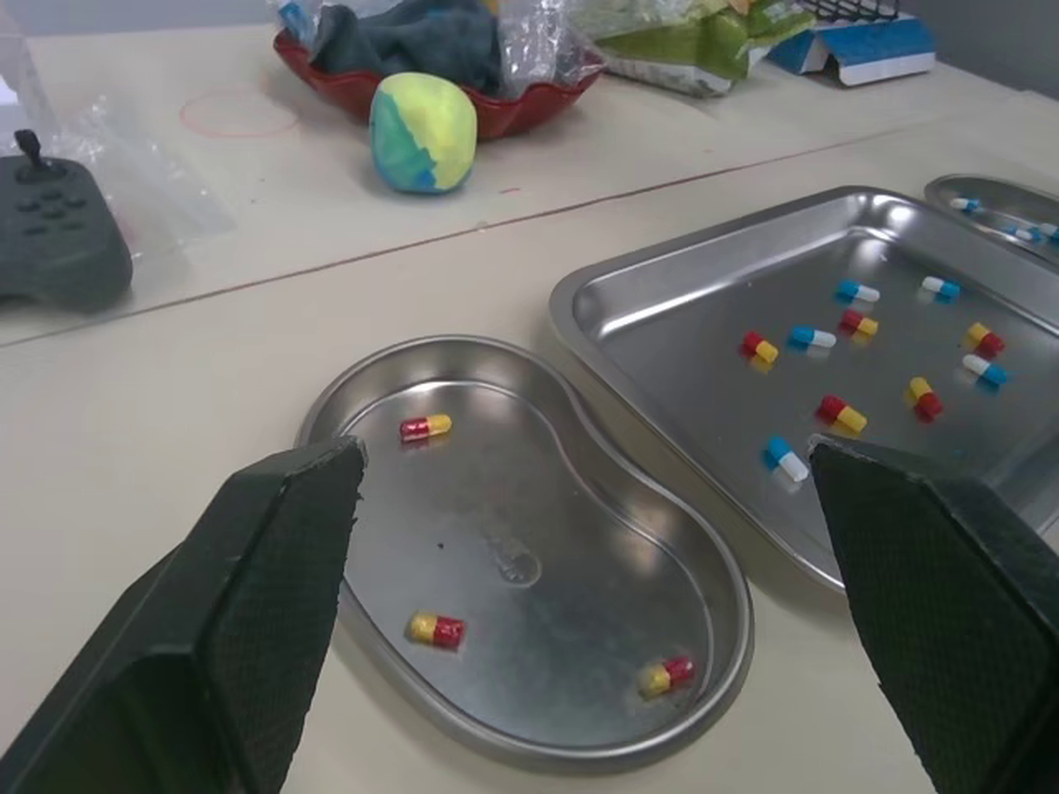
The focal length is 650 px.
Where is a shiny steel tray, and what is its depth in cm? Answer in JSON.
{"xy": [513, 525], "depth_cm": 23.6}
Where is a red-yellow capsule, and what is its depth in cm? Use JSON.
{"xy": [432, 425], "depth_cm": 25.9}
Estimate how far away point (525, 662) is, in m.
0.198
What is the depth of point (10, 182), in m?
0.284
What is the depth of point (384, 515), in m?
0.233
